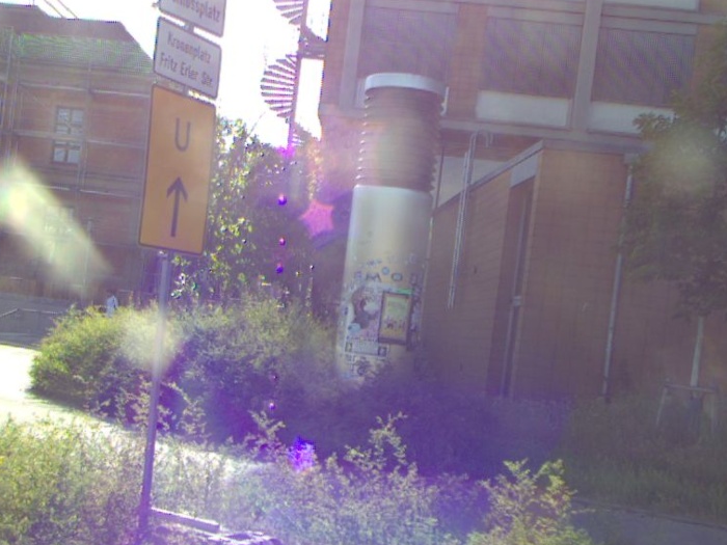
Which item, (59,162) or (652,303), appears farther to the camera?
(59,162)

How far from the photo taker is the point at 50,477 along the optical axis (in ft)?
19.0

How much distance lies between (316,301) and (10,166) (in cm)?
2033

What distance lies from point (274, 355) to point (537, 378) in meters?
7.66

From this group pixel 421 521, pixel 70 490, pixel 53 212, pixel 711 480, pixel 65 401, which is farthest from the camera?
pixel 53 212

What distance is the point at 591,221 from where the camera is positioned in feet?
61.2

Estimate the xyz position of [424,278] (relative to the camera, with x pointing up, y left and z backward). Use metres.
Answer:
(-0.08, -0.69, -12.14)

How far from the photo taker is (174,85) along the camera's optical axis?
5913 millimetres

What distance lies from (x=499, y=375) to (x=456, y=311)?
5.07m

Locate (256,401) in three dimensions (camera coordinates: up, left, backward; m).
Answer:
(-1.41, 1.24, -11.54)

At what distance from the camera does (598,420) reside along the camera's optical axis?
14.7m

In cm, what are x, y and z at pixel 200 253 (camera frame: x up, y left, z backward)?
(11, 98, -608)

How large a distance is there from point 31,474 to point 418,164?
707cm

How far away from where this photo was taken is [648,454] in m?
12.7

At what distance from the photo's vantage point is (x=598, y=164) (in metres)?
18.7

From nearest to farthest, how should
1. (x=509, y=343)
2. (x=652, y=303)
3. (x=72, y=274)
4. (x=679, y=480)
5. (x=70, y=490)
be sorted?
(x=70, y=490), (x=679, y=480), (x=652, y=303), (x=509, y=343), (x=72, y=274)

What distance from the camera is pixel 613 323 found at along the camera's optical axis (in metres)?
18.3

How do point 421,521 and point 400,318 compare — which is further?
point 400,318

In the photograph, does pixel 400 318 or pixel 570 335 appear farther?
pixel 570 335

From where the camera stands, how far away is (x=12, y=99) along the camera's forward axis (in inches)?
1712

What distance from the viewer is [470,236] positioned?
2515cm

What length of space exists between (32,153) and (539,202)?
30.3m

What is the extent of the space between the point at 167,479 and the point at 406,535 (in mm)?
1634
